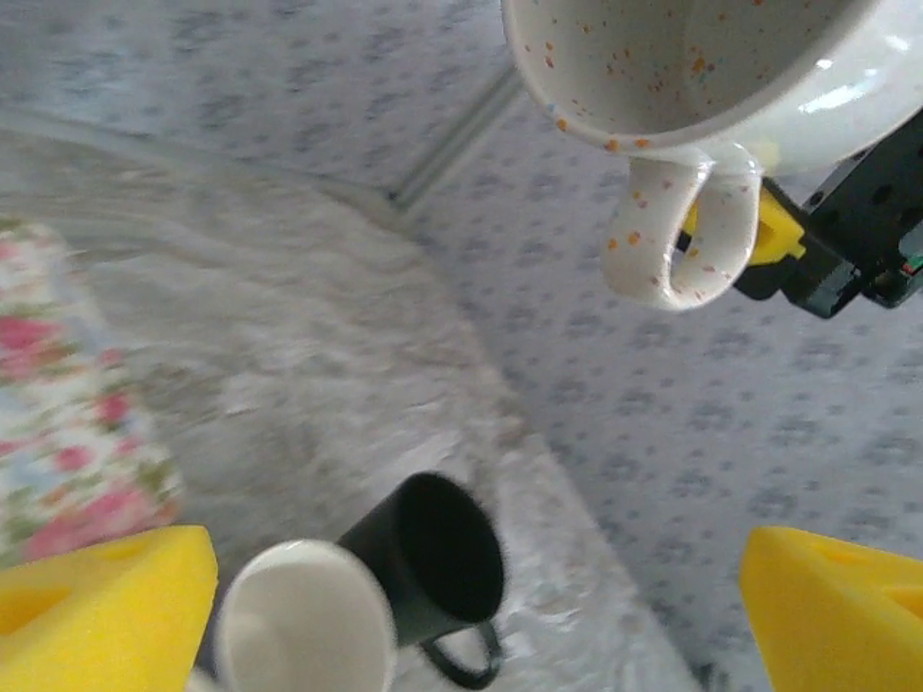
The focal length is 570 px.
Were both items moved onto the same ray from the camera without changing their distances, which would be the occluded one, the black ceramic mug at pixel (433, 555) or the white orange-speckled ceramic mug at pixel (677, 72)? the black ceramic mug
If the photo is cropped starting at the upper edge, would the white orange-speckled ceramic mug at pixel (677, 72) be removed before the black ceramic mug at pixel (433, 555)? yes
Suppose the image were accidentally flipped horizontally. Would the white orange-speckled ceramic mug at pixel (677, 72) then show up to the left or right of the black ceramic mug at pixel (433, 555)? left
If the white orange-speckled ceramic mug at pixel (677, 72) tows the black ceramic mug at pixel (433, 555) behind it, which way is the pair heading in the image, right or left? right
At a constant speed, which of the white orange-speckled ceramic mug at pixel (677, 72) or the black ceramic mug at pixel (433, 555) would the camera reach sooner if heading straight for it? the white orange-speckled ceramic mug
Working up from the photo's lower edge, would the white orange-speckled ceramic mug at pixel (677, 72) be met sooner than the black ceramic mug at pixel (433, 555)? no
